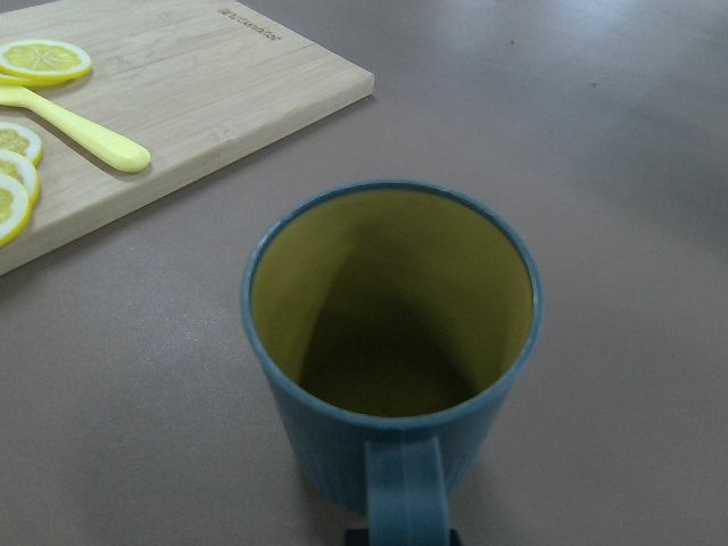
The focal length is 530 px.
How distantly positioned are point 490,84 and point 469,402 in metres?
0.401

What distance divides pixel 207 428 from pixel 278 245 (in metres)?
0.100

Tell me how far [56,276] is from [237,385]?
0.111m

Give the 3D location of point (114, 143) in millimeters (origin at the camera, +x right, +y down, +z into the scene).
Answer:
(-141, -75, 298)

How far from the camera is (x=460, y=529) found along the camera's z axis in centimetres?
20.6

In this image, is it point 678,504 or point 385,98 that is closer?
point 678,504

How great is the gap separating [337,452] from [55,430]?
0.134 m

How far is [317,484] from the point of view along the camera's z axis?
194mm

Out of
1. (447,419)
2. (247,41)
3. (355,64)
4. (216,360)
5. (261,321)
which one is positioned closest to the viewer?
(447,419)

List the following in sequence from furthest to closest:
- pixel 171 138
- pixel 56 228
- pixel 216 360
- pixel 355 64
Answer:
pixel 355 64, pixel 171 138, pixel 56 228, pixel 216 360

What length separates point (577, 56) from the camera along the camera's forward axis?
53.1 cm

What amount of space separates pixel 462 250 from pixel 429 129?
246 millimetres

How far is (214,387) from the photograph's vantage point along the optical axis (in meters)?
0.233

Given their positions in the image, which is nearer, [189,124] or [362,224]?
[362,224]

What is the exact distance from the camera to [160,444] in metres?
0.213

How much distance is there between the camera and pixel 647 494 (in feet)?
0.741

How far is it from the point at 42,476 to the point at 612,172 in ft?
1.294

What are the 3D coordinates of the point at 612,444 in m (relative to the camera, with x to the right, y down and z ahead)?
(0.112, 0.076, 0.240)

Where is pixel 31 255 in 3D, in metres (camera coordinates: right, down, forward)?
(-0.165, -0.010, 0.262)

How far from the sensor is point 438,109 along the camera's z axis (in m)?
0.423

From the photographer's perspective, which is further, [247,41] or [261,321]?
[247,41]

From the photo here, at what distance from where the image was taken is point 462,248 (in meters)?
0.178

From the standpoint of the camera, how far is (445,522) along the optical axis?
0.356 feet
